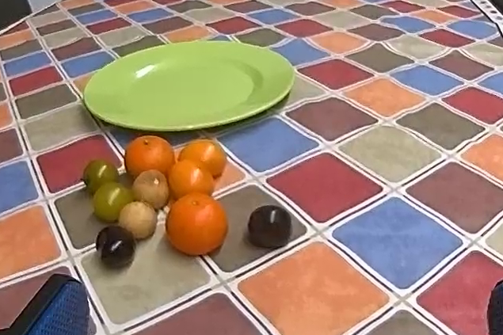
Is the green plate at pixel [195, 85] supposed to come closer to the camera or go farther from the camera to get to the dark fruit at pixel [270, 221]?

Closer.

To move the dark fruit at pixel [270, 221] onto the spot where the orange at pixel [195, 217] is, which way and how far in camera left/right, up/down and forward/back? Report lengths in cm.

4.6cm to the left, 0.4cm up and 1.2cm back.

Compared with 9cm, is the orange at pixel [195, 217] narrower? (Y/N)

Y.

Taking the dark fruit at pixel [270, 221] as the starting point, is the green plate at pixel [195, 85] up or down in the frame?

Up.

